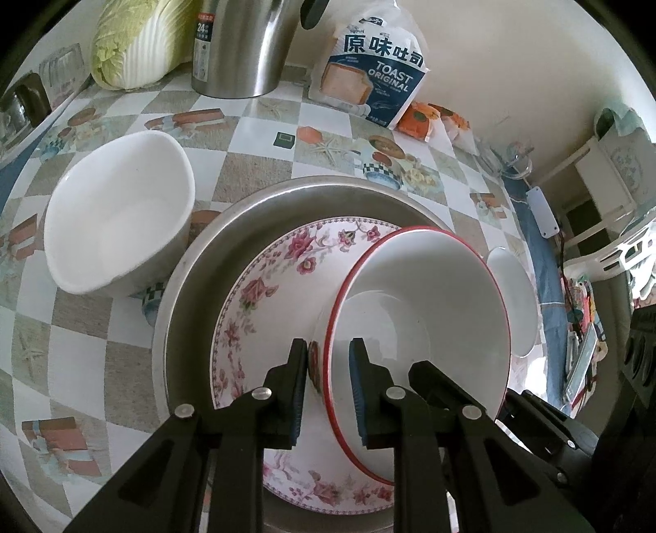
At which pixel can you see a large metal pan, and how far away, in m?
(245, 213), 0.129 m

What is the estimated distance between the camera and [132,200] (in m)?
0.161

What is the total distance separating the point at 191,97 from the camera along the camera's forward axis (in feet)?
0.716

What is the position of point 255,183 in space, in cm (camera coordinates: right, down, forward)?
(-6.4, -8.8, 20.7)

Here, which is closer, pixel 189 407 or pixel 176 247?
pixel 189 407

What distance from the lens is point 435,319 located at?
0.150 m

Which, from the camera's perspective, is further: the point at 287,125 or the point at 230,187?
the point at 287,125

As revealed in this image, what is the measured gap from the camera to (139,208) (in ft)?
0.532

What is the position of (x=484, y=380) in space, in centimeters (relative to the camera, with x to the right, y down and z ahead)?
(9.1, 5.7, 11.7)

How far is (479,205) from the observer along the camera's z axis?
0.325m

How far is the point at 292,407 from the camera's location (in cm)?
7.5

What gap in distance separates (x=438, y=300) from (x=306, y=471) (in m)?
0.128

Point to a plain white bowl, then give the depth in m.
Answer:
[119, 213], 0.155 m

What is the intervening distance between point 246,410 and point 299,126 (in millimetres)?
283

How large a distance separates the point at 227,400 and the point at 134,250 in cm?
13.9

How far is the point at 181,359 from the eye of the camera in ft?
0.323

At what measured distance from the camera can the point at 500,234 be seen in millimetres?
322

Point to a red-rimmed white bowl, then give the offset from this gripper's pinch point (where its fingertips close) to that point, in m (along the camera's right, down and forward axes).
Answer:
[426,311], offset (0.064, -0.015, 0.022)

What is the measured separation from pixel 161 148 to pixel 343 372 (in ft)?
0.615

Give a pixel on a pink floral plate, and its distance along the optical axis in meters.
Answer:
(271, 294), 0.139 meters

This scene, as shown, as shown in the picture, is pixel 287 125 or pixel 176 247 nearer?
pixel 176 247
